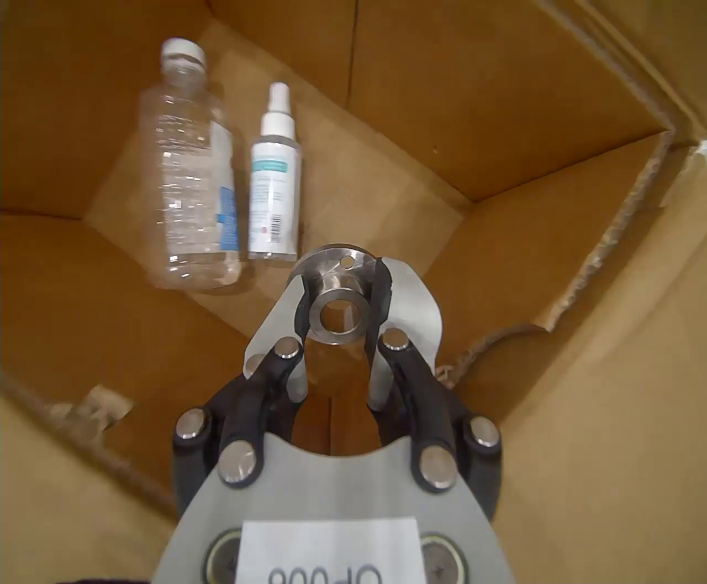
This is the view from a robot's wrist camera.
Q1. Pixel (564, 123) — depth? Use mm. Tell me briefly.
A1. Around 111 millimetres.

Q2. Pixel (427, 50) — depth? Use mm. Tell me briefly.
A2. Around 124 millimetres.

Q3. Pixel (304, 265) — depth? Use mm. Tell me briefly.
A3. Around 131 millimetres.

